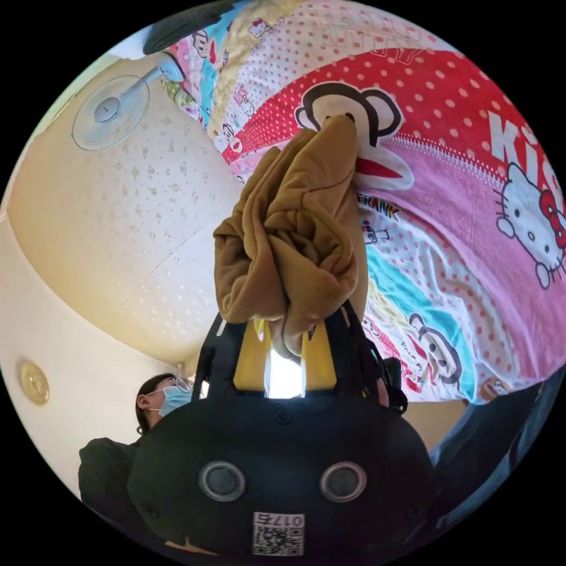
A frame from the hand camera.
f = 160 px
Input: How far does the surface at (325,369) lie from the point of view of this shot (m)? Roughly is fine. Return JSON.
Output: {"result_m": 0.06}
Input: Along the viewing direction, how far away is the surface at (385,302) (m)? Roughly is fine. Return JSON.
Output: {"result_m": 0.35}
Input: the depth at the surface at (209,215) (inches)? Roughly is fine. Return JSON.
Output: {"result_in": 49}
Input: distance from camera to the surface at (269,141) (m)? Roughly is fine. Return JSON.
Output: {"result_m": 0.35}
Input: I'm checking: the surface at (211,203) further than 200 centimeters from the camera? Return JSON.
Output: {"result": false}
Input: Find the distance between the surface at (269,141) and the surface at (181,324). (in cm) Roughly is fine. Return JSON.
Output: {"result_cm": 216}
